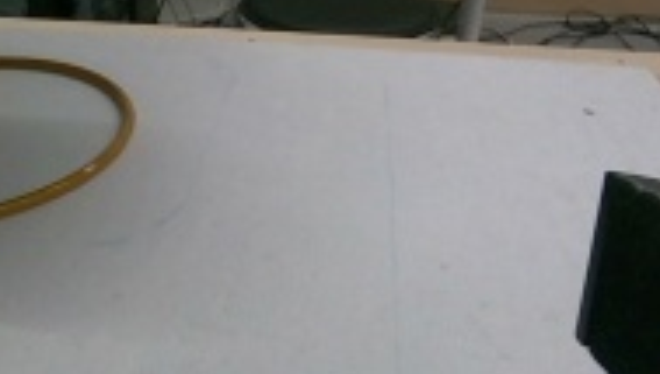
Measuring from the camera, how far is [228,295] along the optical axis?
0.22m

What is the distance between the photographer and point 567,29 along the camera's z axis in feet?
8.19

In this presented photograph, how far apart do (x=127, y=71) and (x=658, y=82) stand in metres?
0.25

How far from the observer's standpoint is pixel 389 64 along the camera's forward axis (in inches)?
15.41

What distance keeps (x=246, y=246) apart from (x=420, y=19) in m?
1.00

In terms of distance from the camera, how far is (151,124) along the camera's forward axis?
1.040 feet

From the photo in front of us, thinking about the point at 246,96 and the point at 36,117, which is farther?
the point at 246,96

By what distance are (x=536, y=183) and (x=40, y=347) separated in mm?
187

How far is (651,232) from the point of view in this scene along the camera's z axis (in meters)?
0.10

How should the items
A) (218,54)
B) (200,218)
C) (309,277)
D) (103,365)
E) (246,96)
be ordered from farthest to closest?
(218,54)
(246,96)
(200,218)
(309,277)
(103,365)

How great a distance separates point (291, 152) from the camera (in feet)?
0.99

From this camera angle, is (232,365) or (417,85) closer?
(232,365)

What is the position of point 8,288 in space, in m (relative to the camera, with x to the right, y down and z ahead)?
(-0.096, 0.031, 0.214)

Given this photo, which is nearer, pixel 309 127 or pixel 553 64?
pixel 309 127

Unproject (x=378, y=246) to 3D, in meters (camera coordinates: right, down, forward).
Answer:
(0.014, 0.019, 0.253)

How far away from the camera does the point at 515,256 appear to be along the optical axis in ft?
0.84

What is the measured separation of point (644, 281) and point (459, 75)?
0.29 m

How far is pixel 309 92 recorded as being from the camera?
0.36 m

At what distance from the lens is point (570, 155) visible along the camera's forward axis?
0.32 meters

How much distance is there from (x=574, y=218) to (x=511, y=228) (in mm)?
24

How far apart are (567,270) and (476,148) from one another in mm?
81

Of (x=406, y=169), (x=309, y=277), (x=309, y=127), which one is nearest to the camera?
(x=309, y=277)

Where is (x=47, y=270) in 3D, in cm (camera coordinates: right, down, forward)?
(-8.7, 2.6, 22.4)
